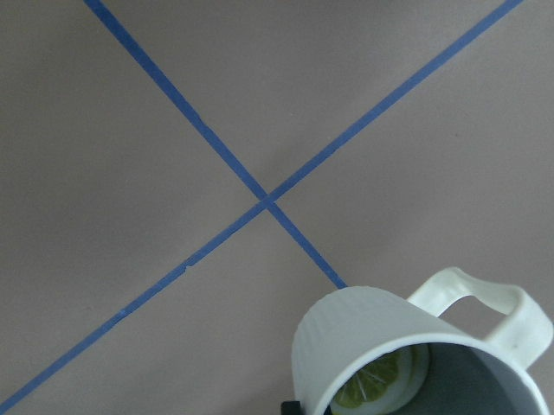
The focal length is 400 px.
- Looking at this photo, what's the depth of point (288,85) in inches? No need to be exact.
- approx. 14 inches
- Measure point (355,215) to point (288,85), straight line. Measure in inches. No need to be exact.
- approx. 6 inches
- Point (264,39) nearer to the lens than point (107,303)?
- yes
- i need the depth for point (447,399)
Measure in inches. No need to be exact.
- approx. 7 inches
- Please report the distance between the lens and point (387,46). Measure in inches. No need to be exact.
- approx. 14 inches
